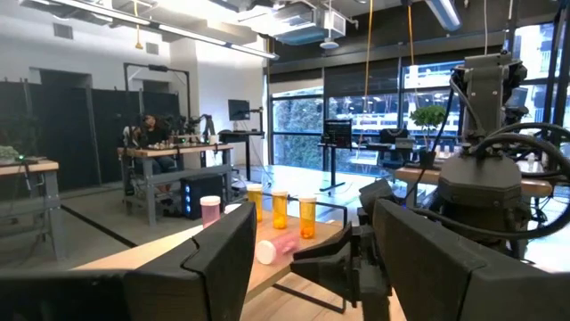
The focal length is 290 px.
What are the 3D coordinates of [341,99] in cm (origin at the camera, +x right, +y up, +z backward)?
(85.9, 102.3, -462.9)

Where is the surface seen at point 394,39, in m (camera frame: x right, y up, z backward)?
(1.549, 1.787, -4.153)

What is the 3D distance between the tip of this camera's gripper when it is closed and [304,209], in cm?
30.8

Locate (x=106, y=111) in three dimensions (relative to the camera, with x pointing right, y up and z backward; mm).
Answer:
(-2449, 692, -3862)

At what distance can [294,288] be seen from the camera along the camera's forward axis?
545 mm

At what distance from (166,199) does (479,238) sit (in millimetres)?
3640

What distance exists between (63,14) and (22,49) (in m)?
0.632

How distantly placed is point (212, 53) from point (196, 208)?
92.81 inches

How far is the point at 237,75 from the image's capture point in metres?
4.593

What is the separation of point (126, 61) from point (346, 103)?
3301mm

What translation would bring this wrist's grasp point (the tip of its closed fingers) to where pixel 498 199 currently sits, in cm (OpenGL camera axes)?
(15.3, -0.9, -11.2)

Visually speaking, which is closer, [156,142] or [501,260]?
[501,260]

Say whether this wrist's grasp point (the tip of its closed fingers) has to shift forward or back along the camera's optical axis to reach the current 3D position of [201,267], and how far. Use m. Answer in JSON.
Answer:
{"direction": "back", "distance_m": 0.050}

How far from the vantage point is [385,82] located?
4.293m

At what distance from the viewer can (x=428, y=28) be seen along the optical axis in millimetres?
3923

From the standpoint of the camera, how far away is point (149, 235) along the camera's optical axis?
9.255ft

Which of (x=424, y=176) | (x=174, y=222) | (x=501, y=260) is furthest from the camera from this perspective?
(x=174, y=222)

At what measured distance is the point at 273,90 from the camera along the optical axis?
17.021ft

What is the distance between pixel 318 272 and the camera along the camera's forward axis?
0.305 metres

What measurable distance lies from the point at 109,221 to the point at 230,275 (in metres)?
3.762

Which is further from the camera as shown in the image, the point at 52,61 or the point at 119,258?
the point at 52,61

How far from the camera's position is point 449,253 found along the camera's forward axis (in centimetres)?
6.5

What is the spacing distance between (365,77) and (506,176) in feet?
14.795

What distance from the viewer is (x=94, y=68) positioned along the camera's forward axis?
3809 millimetres

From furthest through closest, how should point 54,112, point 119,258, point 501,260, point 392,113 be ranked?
point 392,113 > point 54,112 > point 119,258 > point 501,260

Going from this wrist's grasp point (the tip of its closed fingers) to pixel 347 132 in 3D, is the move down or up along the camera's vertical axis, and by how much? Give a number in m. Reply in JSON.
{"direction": "up", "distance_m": 0.479}

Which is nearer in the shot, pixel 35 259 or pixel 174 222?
pixel 35 259
